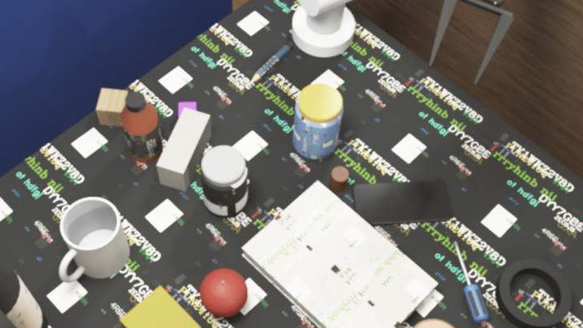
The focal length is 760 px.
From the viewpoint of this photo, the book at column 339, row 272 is 111.4 cm away.
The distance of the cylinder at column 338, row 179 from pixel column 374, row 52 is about 29.7 cm.
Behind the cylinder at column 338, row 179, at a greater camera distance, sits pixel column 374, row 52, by 18.1 cm.
